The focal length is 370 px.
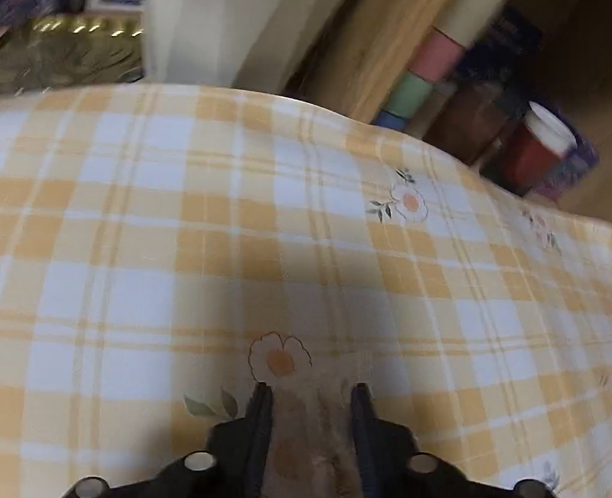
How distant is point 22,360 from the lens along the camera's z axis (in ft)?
0.33

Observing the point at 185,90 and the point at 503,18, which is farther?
the point at 503,18

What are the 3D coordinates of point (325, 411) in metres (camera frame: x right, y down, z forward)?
(0.008, 0.064, 0.136)

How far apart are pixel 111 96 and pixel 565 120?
0.54 m

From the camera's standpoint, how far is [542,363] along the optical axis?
202mm

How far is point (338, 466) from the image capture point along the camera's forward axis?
0.12m

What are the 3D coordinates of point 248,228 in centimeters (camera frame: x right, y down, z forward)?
(-2.8, -1.0, 17.7)

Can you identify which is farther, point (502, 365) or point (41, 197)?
point (502, 365)

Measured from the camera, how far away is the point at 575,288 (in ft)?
0.98

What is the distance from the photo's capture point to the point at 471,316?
0.661ft

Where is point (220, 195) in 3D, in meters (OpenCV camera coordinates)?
(-0.043, -0.027, 0.183)

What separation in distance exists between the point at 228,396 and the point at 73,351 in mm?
61

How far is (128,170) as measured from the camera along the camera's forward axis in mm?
171

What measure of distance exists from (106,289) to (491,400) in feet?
0.64

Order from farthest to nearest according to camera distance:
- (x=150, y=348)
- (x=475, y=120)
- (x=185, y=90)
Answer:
1. (x=475, y=120)
2. (x=185, y=90)
3. (x=150, y=348)

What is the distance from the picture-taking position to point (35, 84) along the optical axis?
0.725 feet

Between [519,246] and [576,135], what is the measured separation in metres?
0.28

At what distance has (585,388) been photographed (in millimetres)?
215

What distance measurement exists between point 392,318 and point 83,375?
0.463ft

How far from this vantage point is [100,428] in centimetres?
10.0

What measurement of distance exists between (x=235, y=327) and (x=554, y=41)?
705mm

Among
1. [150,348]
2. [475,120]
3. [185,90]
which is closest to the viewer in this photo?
[150,348]
